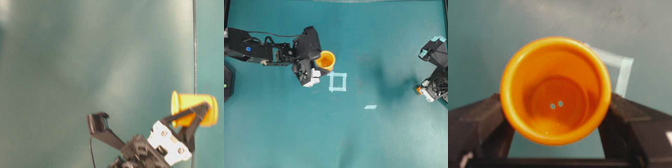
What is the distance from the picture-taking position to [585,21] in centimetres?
26.3

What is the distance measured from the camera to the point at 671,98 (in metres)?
0.247

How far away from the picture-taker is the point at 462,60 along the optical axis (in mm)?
242

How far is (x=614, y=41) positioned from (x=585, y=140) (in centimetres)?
11.8

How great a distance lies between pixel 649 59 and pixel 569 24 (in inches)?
3.96

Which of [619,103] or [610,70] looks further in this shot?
[610,70]

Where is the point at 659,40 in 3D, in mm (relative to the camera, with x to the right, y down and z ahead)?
(123, -50, 264)

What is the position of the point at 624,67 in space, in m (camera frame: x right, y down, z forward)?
(0.078, -0.017, 0.252)

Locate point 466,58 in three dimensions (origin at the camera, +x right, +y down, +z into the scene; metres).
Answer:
(-0.097, -0.026, 0.243)

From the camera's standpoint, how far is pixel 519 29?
255mm

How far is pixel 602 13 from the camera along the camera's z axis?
26.7cm

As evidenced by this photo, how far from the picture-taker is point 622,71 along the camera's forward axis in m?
0.251

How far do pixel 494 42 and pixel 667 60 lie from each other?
0.201 m

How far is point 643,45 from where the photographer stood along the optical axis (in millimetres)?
261

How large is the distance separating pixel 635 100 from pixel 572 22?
11.4 centimetres

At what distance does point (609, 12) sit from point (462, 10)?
0.564 ft

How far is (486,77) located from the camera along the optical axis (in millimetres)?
239

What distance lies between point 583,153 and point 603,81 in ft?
0.426

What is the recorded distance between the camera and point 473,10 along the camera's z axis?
0.257 m

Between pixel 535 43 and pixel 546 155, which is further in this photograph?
pixel 546 155

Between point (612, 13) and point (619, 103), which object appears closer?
point (619, 103)
